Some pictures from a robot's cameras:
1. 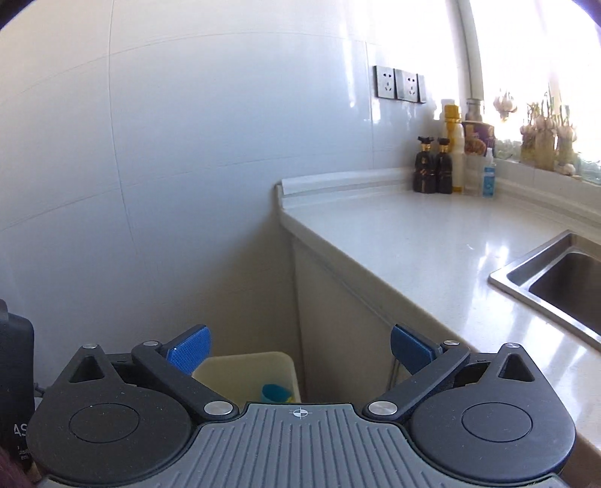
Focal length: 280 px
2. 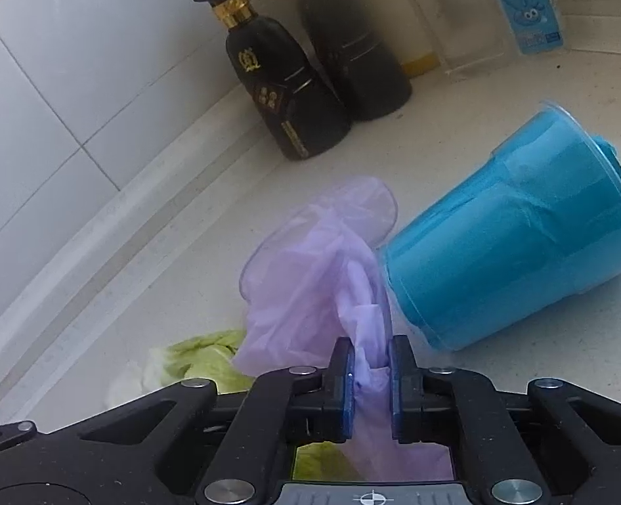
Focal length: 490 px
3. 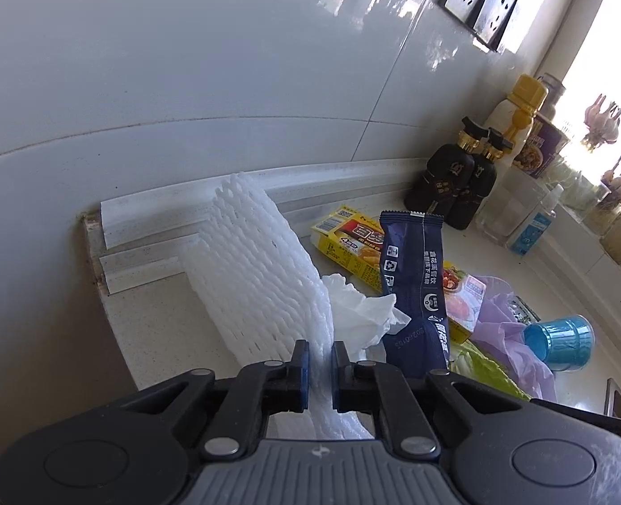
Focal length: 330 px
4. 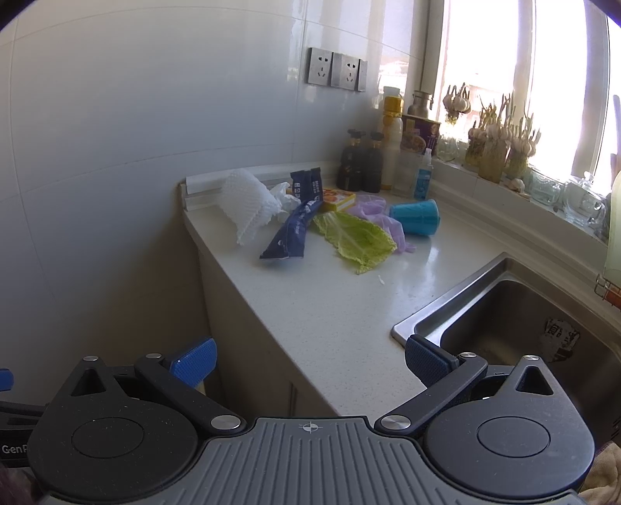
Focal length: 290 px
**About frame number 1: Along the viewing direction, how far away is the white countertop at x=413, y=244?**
0.381 m

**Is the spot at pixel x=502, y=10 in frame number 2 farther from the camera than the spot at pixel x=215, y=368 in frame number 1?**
no

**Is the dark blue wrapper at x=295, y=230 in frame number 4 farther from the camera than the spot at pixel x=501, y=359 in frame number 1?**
yes

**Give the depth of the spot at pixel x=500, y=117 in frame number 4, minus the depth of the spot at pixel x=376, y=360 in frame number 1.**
0.122 m

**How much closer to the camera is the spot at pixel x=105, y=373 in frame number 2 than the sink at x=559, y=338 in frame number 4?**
0.093 m

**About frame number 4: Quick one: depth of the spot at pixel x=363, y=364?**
0.261 m

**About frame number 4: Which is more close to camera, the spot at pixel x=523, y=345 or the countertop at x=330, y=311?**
the countertop at x=330, y=311

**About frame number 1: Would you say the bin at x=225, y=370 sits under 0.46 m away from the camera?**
no

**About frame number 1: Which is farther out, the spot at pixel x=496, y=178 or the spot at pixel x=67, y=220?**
the spot at pixel x=496, y=178

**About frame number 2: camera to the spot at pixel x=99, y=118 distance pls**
0.327 m

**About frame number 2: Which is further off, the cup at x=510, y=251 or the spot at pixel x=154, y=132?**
the spot at pixel x=154, y=132

